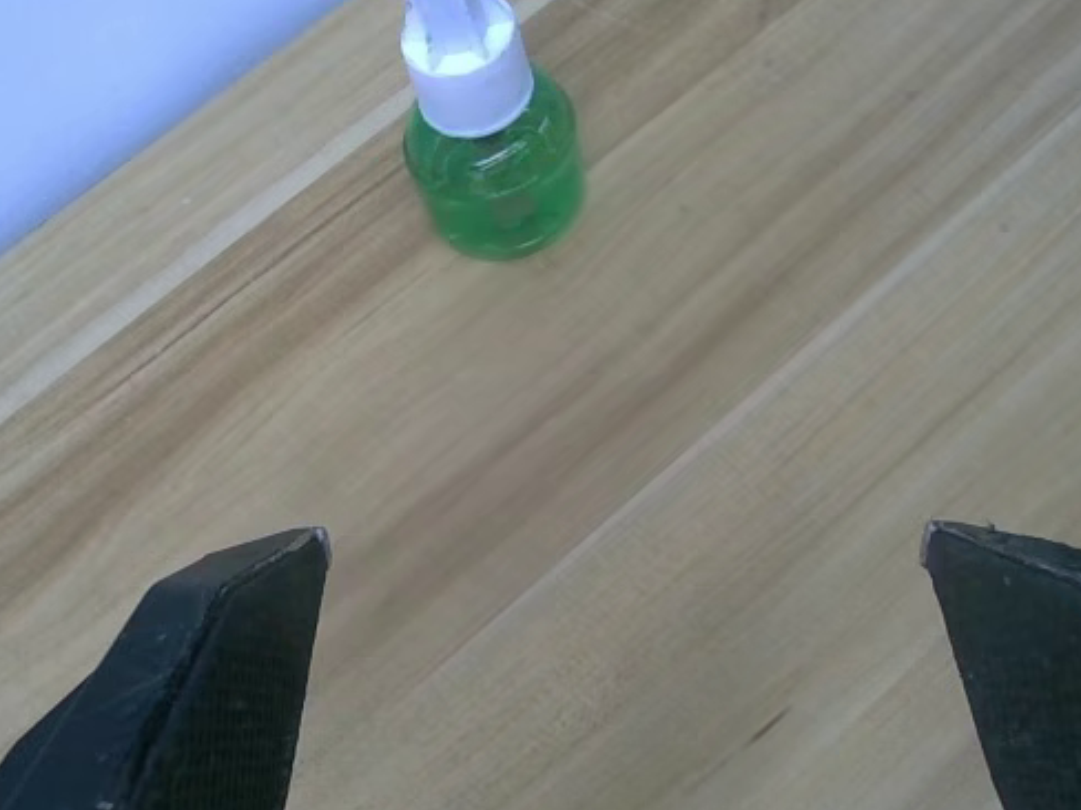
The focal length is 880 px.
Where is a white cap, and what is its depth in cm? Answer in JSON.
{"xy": [470, 69], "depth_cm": 18.1}
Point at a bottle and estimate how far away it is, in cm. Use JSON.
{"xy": [490, 138], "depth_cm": 19.9}
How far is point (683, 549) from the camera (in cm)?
20.5
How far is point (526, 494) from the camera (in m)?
0.214
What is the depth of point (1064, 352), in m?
0.209
